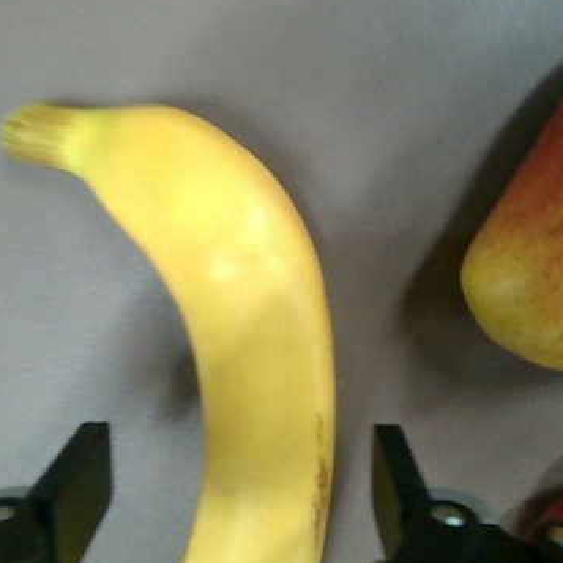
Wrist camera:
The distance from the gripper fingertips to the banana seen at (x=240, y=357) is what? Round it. ~4 cm.
